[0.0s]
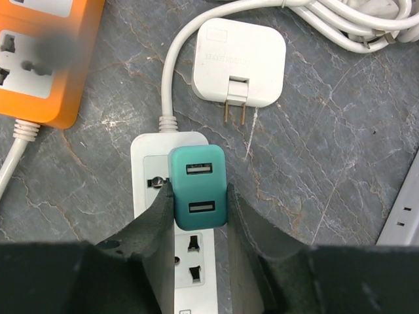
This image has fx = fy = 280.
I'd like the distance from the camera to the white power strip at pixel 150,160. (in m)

0.172 meters

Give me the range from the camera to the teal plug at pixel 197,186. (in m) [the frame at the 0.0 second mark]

0.132 meters

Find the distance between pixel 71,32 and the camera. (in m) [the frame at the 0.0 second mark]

0.165 meters

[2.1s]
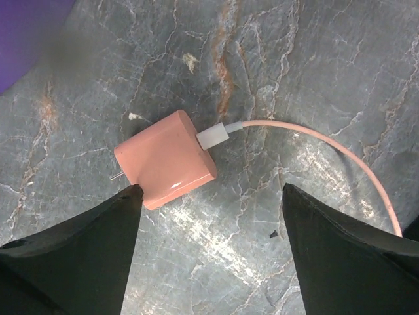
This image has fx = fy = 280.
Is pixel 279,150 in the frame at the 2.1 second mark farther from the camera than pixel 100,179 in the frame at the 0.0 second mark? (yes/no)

No

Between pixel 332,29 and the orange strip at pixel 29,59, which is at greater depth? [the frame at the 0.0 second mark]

Pixel 332,29

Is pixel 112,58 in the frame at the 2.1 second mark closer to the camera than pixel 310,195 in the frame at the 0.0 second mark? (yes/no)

Yes

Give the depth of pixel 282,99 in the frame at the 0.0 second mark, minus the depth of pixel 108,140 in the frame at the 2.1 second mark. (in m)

0.040 meters

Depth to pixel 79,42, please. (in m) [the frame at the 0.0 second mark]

0.170 meters

